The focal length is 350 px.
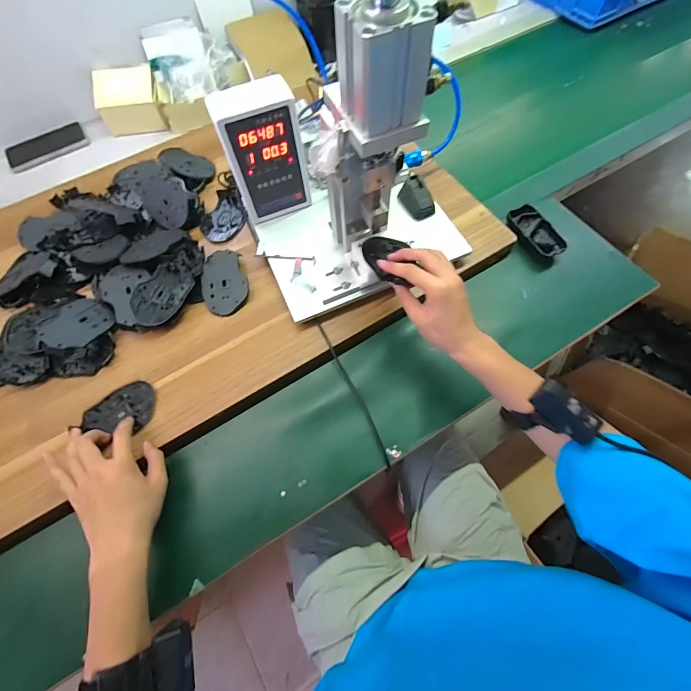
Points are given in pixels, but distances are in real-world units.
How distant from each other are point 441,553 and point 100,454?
0.51 meters

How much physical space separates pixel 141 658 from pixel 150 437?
0.774 feet

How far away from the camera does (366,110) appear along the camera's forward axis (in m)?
0.30

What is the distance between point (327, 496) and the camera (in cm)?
46.9

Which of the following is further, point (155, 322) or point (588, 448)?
point (155, 322)

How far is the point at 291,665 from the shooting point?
1.01m

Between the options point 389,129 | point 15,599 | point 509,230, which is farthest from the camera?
point 509,230

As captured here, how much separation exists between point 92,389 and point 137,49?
2.663 ft

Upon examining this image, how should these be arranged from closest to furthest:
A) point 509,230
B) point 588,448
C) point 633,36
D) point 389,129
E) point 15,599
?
point 389,129 < point 588,448 < point 15,599 < point 509,230 < point 633,36

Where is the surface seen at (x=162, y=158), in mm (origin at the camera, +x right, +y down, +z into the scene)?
(-350, -360, 669)

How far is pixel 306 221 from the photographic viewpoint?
59.4 centimetres

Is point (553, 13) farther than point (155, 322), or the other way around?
point (553, 13)

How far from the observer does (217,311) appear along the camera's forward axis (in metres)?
0.55

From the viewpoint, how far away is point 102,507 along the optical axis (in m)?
0.39

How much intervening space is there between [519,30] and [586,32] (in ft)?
0.53

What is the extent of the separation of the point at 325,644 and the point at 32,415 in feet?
1.79

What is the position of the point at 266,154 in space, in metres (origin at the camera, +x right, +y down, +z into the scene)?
(-0.114, -0.275, 0.502)

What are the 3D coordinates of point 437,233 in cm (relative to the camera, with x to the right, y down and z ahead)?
(15.0, -18.1, 56.5)

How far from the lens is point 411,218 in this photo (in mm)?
583

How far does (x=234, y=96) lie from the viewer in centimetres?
45.4

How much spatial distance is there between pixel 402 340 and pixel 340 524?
333mm

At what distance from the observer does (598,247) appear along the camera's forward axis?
1.961 feet
